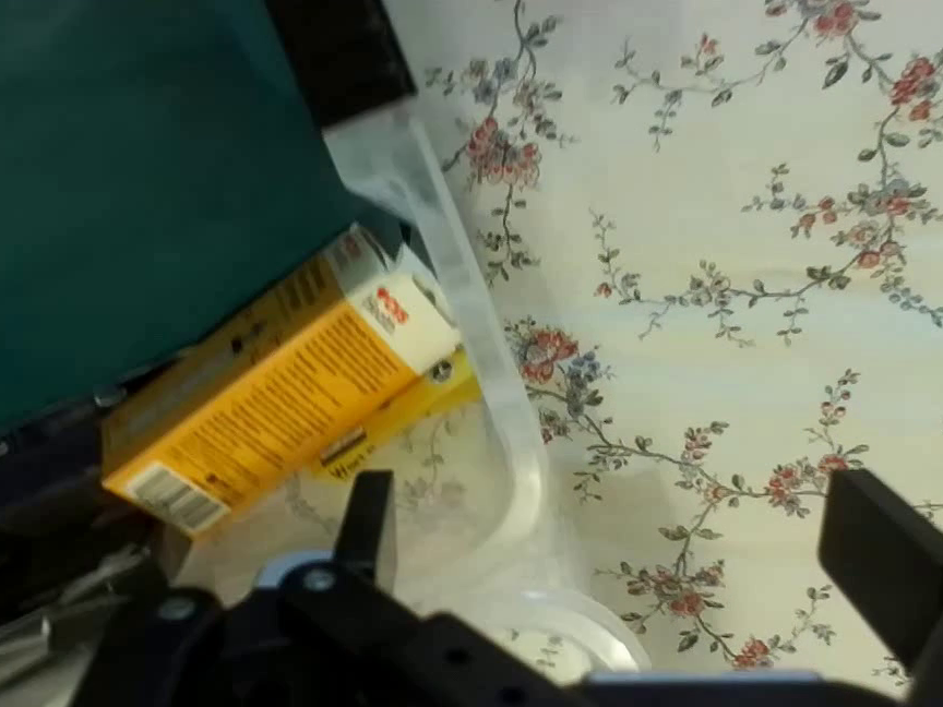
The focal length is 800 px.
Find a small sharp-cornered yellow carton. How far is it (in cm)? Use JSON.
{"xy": [345, 331], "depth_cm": 28.4}
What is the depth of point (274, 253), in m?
0.295
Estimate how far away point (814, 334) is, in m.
0.428
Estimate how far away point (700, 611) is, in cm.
47.5
